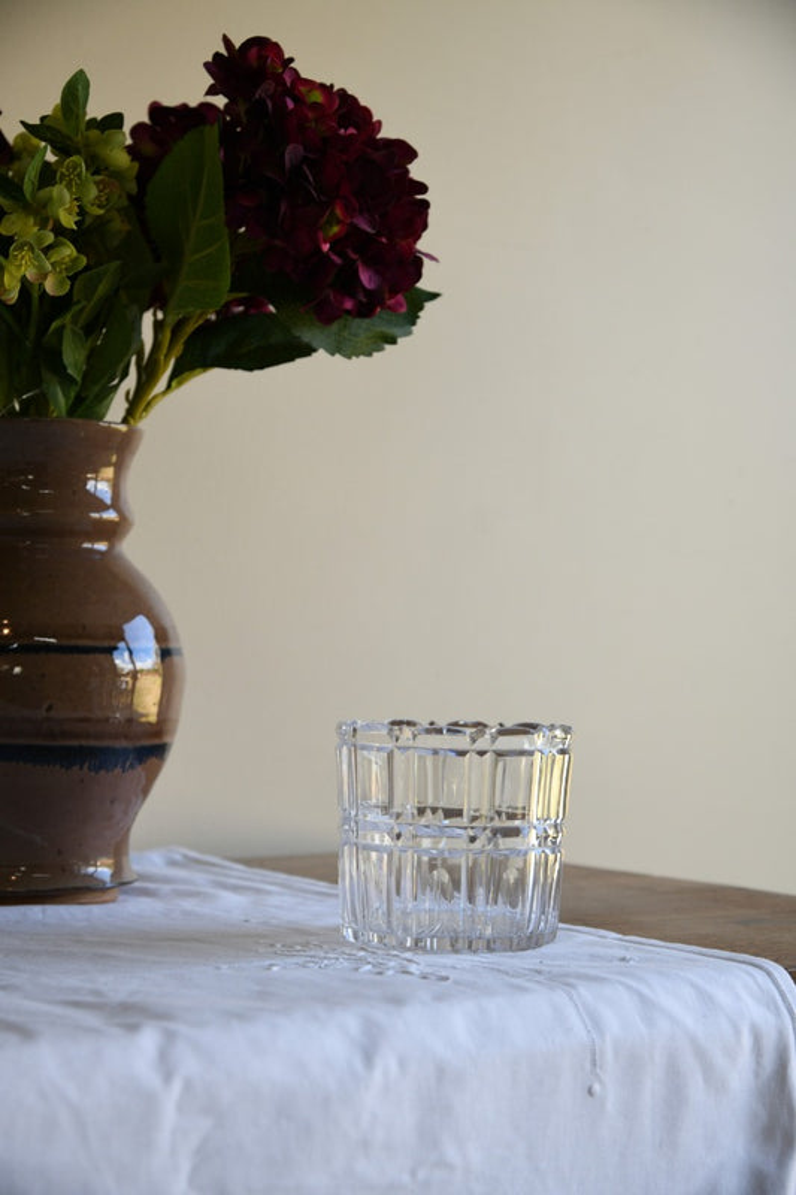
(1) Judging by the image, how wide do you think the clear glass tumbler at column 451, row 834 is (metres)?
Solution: 0.129 m.
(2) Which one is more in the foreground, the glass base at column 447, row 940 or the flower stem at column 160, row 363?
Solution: The glass base.
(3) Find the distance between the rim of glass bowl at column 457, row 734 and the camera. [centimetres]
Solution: 96.0 cm.
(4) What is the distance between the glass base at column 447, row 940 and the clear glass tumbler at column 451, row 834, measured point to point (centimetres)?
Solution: 4.7 cm.
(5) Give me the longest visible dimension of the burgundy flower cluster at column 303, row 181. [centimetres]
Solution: 15.3 cm.
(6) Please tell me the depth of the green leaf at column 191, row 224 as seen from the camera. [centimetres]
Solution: 107.9 cm.
